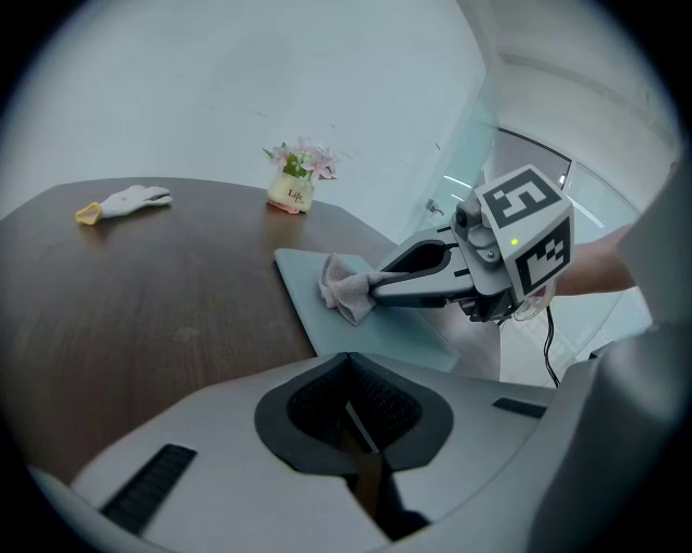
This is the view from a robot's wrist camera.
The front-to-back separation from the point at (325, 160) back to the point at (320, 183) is 334 mm.
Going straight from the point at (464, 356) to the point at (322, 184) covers 777 mm.
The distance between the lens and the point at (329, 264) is 169 mm.
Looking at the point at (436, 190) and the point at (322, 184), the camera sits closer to the point at (322, 184).
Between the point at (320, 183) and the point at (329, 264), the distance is 655 mm.
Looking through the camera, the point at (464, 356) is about 197 mm away.
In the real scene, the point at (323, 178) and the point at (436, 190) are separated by 1213 mm, point to point.
